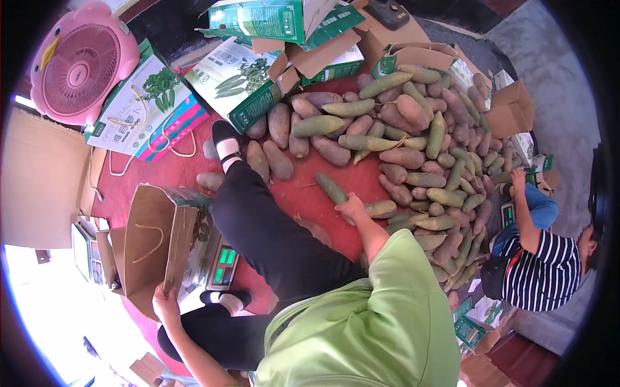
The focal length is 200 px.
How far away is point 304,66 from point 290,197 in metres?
0.469

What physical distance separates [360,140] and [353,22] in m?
0.439

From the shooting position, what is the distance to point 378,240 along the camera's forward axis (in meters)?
0.413

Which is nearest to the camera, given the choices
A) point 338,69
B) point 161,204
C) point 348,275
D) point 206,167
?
point 348,275

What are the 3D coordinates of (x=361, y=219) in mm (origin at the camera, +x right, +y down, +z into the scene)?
(150, 73, 510)

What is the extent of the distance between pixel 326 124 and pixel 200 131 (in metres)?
0.512

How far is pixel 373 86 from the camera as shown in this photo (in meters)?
0.618

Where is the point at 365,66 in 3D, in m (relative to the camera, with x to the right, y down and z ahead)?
(0.261, -0.538, 0.696)

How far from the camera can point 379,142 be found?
0.641 meters

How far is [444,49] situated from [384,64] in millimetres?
422

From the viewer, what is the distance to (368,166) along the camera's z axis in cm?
72.6

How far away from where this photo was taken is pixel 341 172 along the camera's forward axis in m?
0.733

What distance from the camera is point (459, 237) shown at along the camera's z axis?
56.7 cm

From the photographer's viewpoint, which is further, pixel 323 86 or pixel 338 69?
pixel 323 86

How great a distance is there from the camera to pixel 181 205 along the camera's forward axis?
36.3 centimetres

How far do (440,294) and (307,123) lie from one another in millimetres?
585

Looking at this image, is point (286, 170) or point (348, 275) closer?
point (348, 275)

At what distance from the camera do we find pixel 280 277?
34.9 cm

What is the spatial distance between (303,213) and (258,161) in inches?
9.71

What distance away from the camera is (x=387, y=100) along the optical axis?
2.124 feet

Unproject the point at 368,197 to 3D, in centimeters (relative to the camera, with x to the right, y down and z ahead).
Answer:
(24.8, 2.1, 74.5)

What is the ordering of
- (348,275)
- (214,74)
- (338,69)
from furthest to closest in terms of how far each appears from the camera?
(338,69) → (214,74) → (348,275)
